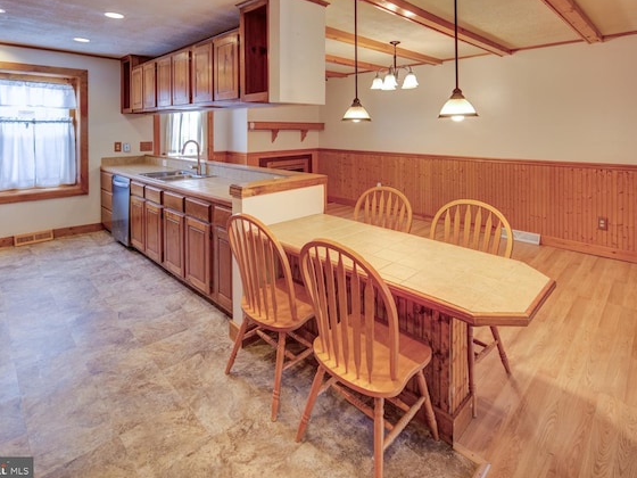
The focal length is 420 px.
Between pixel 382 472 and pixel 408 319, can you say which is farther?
pixel 408 319

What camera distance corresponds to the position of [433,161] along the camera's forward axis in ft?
20.5

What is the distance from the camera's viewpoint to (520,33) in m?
4.29

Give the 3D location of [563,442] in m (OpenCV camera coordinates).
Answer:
(1.09, 0.91, 1.87)

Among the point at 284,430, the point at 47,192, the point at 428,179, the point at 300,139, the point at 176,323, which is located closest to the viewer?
the point at 284,430

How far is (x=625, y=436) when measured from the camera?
1904 mm

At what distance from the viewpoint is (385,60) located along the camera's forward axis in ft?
19.2

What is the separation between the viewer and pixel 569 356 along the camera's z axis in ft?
8.50

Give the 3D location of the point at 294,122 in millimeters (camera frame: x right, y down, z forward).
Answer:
(-425, -2023, 7281)

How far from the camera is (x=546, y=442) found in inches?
73.7

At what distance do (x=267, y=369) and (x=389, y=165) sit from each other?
504 centimetres

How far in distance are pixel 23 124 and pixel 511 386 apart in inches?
215

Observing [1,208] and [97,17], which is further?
[1,208]

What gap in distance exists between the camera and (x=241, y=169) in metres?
3.99

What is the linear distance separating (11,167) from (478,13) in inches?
202

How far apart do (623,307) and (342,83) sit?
556 cm

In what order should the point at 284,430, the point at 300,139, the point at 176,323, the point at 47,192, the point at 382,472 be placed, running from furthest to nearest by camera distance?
the point at 300,139 > the point at 47,192 > the point at 176,323 > the point at 284,430 > the point at 382,472

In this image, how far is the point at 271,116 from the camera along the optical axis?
6.78m

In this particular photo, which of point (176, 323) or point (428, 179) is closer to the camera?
point (176, 323)

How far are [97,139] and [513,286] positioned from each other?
208 inches

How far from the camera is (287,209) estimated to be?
2.78m

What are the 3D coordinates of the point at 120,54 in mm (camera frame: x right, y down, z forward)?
(-2348, -2186, 4964)

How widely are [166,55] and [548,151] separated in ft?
14.7
